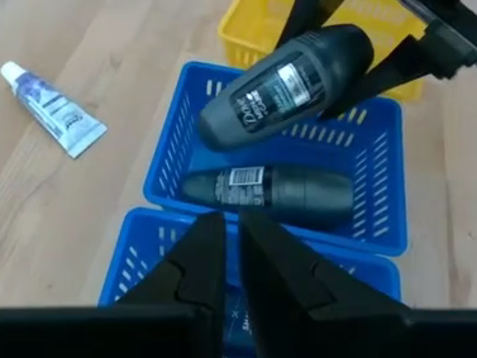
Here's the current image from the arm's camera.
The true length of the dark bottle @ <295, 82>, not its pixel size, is 0.114 meters.
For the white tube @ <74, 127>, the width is 0.028 meters.
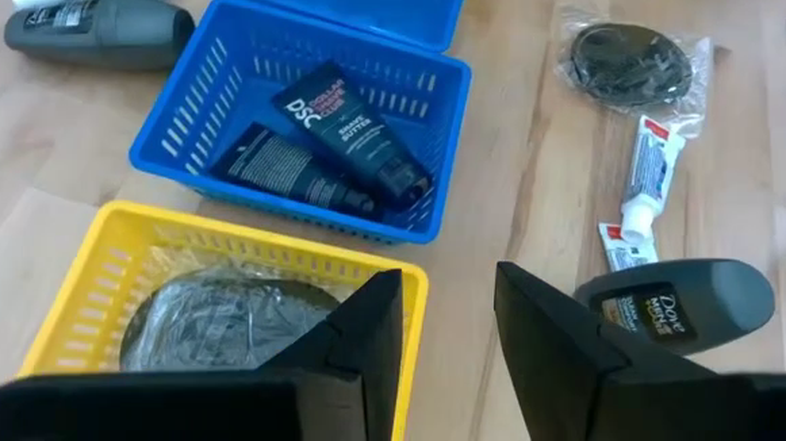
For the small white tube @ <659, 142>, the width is 0.026 meters.
